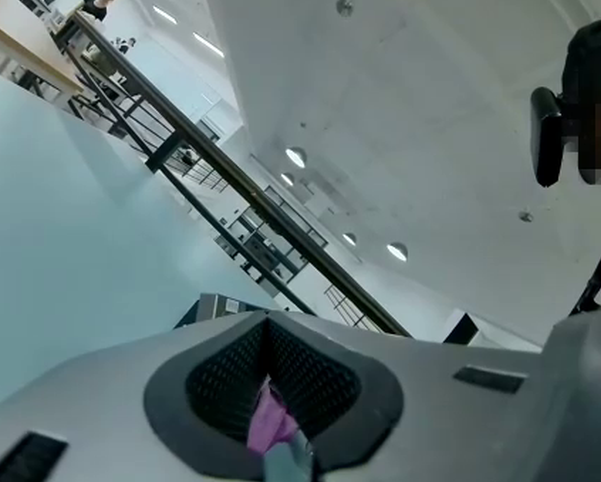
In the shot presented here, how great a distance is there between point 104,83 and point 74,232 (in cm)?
260.8

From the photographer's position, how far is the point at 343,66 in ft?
8.692

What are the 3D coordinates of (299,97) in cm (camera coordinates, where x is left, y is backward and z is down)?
(-3.8, -379.6, -293.4)

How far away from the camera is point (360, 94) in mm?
2959

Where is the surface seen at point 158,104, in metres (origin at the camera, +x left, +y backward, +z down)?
(0.666, -0.741, -0.628)

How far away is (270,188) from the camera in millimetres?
7513

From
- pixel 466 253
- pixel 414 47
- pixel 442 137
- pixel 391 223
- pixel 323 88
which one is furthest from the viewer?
pixel 391 223

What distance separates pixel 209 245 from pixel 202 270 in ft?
0.687

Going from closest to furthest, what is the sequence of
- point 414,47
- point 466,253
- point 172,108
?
point 172,108
point 414,47
point 466,253

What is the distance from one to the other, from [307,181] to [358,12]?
5054mm

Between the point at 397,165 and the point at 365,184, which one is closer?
the point at 397,165

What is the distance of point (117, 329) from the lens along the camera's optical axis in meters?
0.201

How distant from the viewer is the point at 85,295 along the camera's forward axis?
18.5 cm

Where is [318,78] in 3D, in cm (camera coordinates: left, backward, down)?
(-40.7, -312.4, -282.1)

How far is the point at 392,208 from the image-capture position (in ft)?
15.978

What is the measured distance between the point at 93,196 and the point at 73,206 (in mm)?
79

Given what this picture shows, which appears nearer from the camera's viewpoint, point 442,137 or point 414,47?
point 414,47

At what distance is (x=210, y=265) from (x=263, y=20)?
3172mm

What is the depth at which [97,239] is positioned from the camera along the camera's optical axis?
0.843 ft

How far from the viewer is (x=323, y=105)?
11.971 feet

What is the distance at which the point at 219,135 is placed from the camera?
503.1 cm

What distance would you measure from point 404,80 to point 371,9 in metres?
1.037

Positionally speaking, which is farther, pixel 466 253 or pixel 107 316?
pixel 466 253
